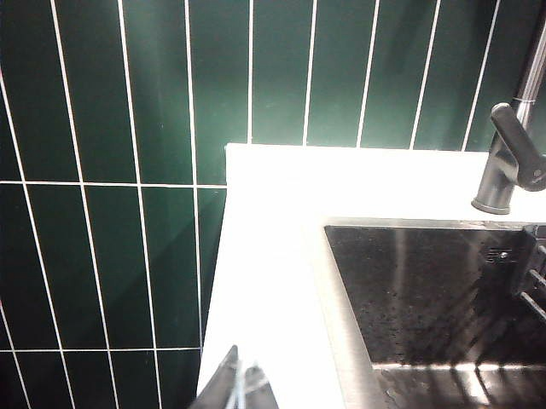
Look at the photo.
Q1. From where this photo was taken, how far away is the point at x=434, y=43 in mm? Format: JSON
A1. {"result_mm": 499}

Q2. is the camera less than 300 mm away from the point at x=445, y=171
Format: JSON
A2. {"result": false}

Q3. Determine whether the point at x=399, y=89 is located at a distance greater than 660 mm from the camera. Format: JSON
A3. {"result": false}

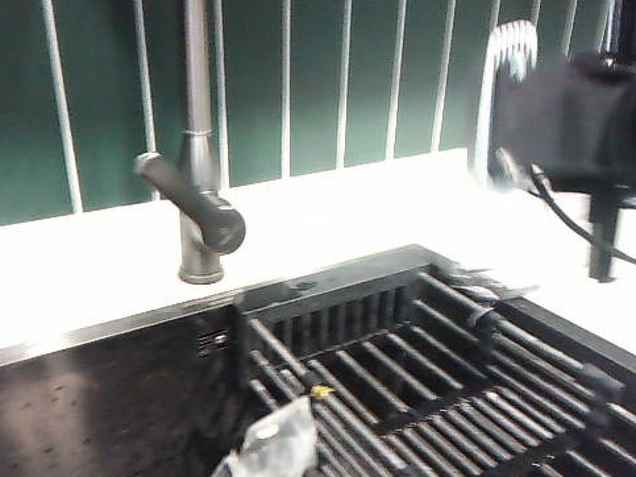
Q4. From where this photo was taken, how far away is the point at x=340, y=168 in mm? Format: JSON
A4. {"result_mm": 725}

Q5. is the camera less than 1000 mm away from the point at x=186, y=390
Format: JSON
A5. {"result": true}

Q6. Determine whether the point at x=73, y=381 is located at a distance greater than 200 mm from the camera. Format: JSON
A6. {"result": true}

